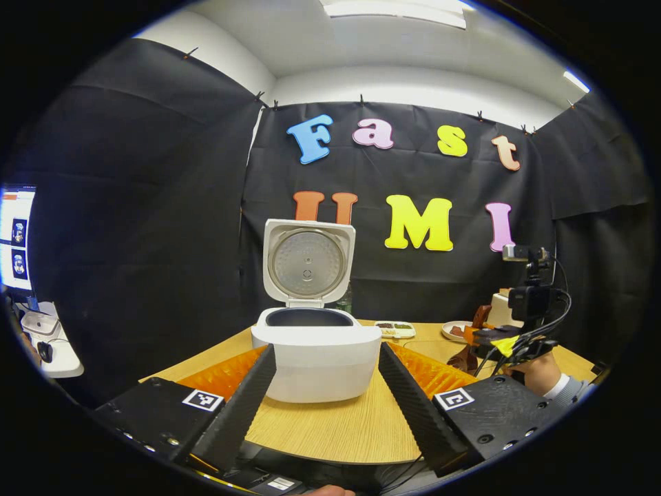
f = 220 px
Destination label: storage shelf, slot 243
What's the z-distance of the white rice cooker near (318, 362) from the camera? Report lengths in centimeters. 29.4 cm
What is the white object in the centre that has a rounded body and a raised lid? It is a rice cooker with its lid open.
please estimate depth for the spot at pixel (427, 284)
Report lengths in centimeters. 100.0 cm
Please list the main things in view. Rice cooker, table, colourful letters, black curtains, grippers
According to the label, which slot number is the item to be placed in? Slot 243
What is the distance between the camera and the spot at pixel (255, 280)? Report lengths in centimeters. 108.9 cm
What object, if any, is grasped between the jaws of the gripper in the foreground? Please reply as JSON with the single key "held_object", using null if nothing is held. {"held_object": null}
